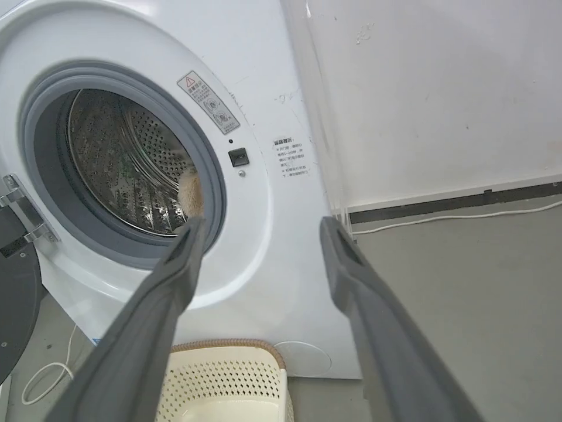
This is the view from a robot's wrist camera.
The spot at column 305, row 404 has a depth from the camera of 545 millimeters.
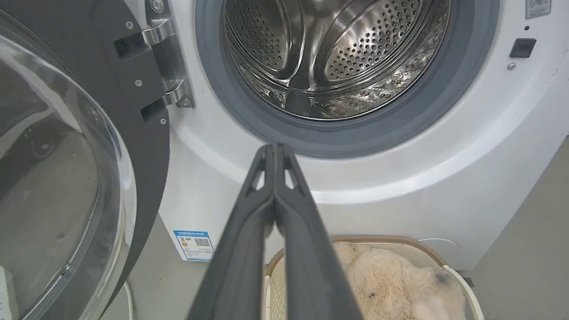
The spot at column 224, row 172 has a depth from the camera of 436 millimeters.
